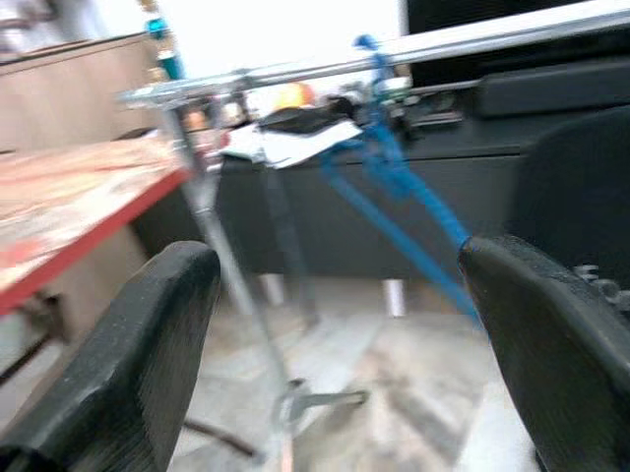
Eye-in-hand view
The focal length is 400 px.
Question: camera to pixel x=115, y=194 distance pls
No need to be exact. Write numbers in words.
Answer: Five hundred twenty-one millimetres.

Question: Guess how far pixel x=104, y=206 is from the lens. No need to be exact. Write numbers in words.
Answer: Four hundred ninety-three millimetres.

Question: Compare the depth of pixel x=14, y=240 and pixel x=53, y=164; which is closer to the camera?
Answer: Pixel x=14, y=240.

